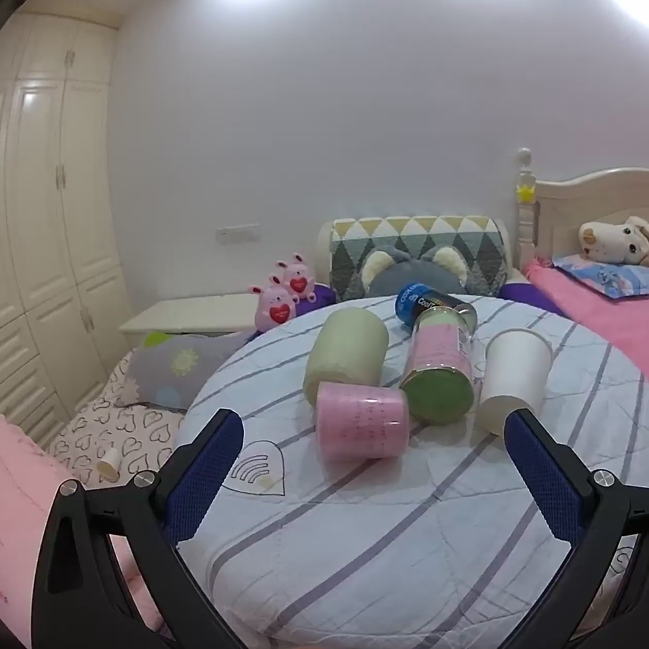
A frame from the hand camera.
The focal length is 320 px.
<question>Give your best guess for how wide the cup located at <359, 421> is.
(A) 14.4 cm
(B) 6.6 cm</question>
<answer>(B)</answer>
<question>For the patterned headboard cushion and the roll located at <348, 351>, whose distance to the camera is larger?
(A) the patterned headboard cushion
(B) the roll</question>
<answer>(A)</answer>
